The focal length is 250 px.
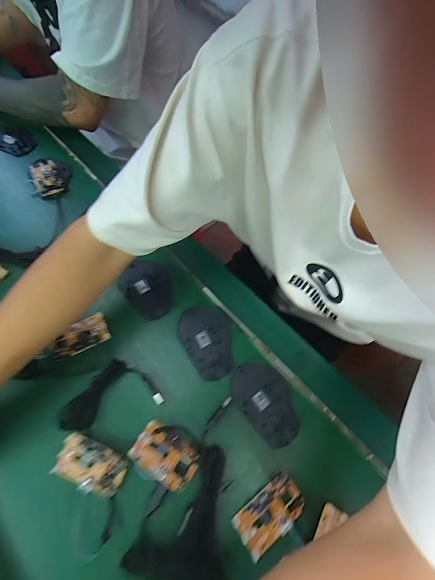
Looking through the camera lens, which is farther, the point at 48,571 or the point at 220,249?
the point at 220,249

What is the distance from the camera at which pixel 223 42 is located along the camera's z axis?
19.2 centimetres

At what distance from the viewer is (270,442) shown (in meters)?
0.332

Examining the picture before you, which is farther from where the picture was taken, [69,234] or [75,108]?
[75,108]

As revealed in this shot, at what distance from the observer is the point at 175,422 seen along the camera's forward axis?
33.2 cm

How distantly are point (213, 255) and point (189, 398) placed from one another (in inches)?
15.10

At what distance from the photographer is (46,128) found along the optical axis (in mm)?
568

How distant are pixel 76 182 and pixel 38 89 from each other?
203 mm

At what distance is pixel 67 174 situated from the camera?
513 mm

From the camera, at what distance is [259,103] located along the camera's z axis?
197 mm

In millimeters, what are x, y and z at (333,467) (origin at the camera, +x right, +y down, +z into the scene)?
(150, 228, 328)

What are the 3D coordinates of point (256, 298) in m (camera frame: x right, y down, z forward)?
(0.064, 0.014, 0.415)

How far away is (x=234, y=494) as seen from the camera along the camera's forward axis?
0.306m

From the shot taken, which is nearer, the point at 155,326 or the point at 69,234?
the point at 69,234

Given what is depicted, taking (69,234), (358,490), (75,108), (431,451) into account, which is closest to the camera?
(431,451)

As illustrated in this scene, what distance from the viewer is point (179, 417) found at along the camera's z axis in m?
0.336

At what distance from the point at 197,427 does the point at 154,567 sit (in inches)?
5.28

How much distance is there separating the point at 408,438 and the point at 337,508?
15.2 cm

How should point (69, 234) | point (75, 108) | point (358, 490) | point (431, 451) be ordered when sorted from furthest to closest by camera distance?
point (75, 108), point (358, 490), point (69, 234), point (431, 451)

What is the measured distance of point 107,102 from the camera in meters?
0.528

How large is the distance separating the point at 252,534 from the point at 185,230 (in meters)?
0.350

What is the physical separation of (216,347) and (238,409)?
0.294 feet

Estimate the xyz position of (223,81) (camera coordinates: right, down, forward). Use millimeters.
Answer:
(5, -160, 195)
